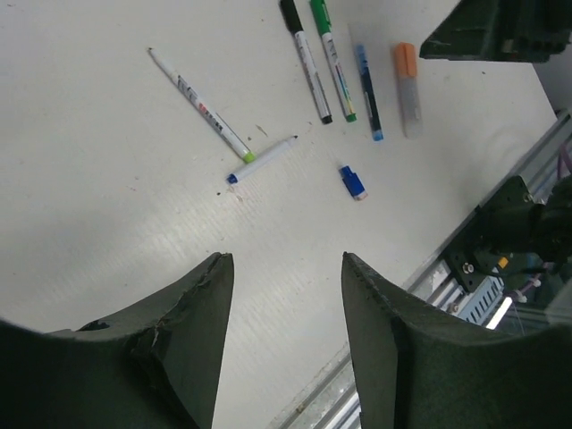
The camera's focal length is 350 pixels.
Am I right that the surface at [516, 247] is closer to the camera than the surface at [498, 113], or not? yes
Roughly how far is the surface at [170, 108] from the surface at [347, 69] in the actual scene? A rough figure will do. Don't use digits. twenty-one centimetres
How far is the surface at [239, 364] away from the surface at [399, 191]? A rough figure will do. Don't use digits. twenty-six centimetres
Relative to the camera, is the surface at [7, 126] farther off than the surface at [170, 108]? no
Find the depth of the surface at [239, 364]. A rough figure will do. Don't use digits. thirty-two centimetres
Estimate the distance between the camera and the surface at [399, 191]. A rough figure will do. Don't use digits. forty-two centimetres
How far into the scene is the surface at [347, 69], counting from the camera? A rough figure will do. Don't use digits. forty centimetres
